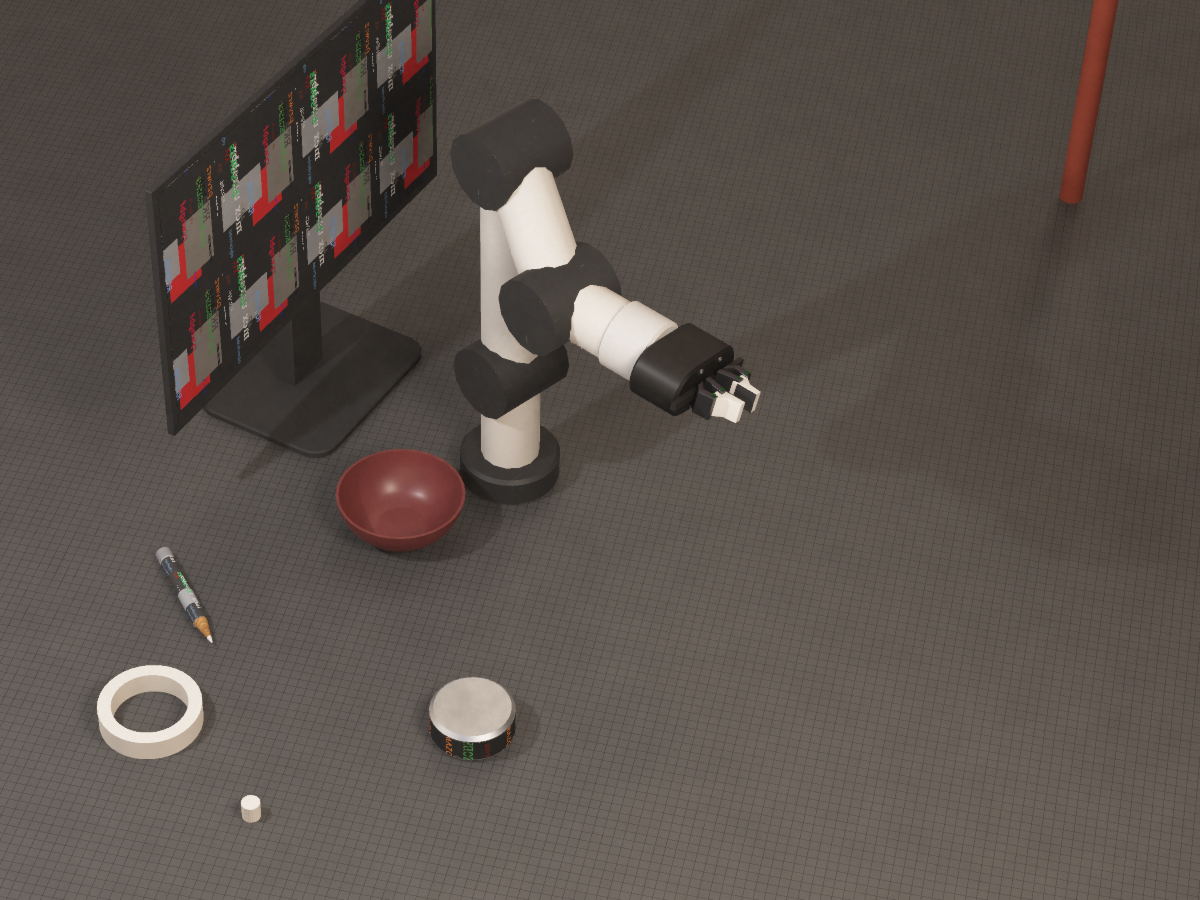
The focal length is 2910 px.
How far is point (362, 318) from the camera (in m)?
3.31
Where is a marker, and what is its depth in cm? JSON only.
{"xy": [184, 591], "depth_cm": 298.1}
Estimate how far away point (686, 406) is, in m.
2.77
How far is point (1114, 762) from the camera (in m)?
2.87
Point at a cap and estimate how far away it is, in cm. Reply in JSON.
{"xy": [251, 808], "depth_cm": 277.1}
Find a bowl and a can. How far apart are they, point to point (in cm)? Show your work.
Bowl: pixel (400, 499), depth ≈ 310.3 cm
Can: pixel (472, 718), depth ≈ 284.1 cm
Offset in the image plane ≈ 22.7 cm
Depth offset = 310.3 - 284.1 = 26.2 cm
Straight-line distance = sqrt(offset in the image plane^2 + depth offset^2) = sqrt(22.7^2 + 26.2^2) = 34.7 cm
